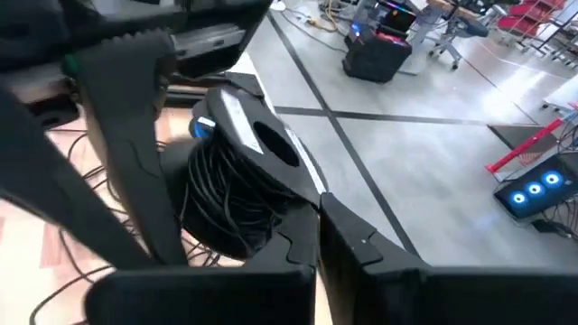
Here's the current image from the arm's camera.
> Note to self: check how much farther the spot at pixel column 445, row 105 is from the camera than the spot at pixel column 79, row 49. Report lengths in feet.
9.9 feet more distance.
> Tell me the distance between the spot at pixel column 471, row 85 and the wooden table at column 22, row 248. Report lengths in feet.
Close to 15.0 feet.
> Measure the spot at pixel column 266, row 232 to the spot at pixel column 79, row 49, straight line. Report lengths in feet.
Looks like 0.3 feet.
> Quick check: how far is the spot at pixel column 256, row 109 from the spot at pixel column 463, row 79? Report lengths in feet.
14.7 feet or so.
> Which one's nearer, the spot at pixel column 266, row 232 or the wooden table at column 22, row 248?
The spot at pixel column 266, row 232, I think.
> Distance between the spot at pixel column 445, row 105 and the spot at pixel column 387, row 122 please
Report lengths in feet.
They're about 3.8 feet apart.
